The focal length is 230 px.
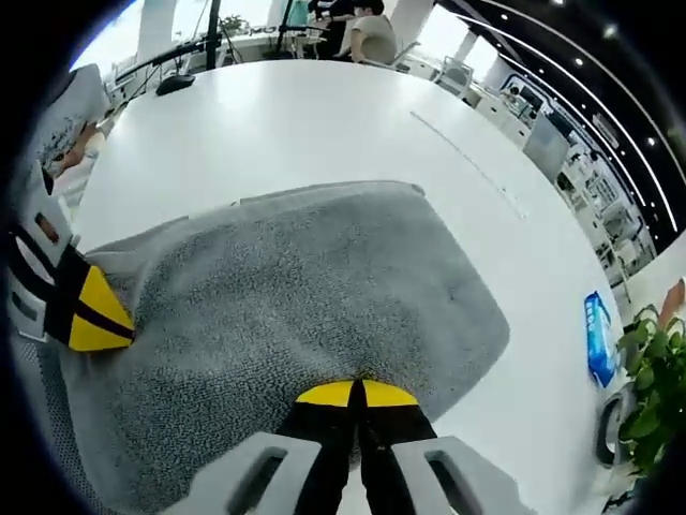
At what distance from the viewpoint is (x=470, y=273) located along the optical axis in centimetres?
16.9

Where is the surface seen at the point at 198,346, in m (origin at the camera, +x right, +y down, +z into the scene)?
(-0.081, 0.037, 0.095)

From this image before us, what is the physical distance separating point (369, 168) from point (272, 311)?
17.2 cm

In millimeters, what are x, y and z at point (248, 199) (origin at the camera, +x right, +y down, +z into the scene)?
(-81, -59, 155)

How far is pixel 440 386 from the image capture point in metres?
0.12

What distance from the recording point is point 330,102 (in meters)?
0.28

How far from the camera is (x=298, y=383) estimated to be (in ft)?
0.34

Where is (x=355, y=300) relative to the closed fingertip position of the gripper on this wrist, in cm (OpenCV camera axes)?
(-0.9, -4.0, 0.3)

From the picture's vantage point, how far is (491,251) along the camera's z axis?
0.691 feet

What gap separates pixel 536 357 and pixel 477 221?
0.17 meters

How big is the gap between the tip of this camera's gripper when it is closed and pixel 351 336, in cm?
2.6

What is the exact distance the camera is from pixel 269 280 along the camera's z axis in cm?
12.1

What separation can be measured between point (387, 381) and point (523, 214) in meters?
0.37

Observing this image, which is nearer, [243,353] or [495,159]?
[243,353]

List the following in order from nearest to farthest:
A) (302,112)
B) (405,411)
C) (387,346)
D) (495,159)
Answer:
(405,411) → (387,346) → (302,112) → (495,159)

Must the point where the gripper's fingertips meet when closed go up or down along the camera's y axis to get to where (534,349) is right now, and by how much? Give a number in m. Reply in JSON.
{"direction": "down", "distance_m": 0.022}

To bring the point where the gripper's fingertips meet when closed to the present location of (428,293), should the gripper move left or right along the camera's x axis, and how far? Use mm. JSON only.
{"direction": "right", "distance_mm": 40}

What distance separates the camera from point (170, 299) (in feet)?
0.33

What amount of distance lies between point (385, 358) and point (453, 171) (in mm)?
274

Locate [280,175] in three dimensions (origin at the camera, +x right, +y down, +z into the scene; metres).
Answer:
(-0.063, -0.087, 0.177)

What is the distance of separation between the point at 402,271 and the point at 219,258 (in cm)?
11.6

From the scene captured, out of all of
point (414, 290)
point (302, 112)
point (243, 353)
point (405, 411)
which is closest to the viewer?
point (405, 411)

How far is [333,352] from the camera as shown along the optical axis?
11.4 cm

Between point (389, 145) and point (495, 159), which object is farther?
point (495, 159)

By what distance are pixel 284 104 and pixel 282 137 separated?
11.0cm

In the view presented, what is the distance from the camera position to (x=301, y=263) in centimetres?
13.1
